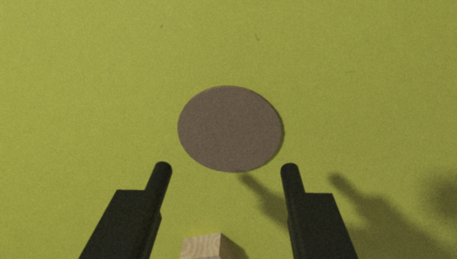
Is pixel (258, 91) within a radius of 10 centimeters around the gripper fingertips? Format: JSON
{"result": true}
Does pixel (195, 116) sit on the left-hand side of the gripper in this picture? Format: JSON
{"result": true}
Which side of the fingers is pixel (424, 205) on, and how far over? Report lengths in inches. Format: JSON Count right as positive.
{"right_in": 8.2}
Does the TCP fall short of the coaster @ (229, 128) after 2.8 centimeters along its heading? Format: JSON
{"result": true}
